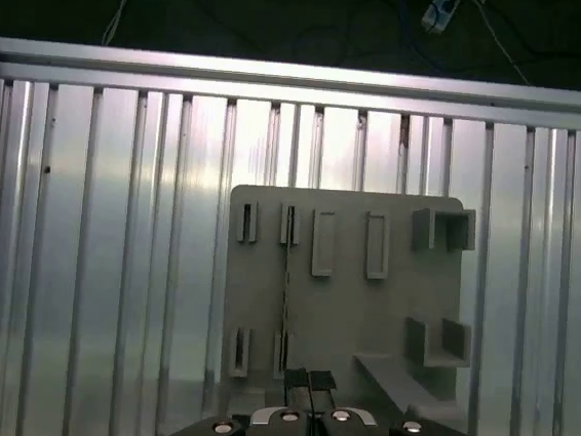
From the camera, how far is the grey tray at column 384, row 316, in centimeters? Depth: 35.5 centimeters.
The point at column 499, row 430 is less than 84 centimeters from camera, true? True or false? true
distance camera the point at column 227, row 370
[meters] Close to 0.343 meters.
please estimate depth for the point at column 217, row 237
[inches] Roughly 14.2 inches from the viewpoint.
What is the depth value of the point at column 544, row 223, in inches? Close to 15.0 inches.
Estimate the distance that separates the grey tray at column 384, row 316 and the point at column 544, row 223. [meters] Estimated: 0.175 meters.
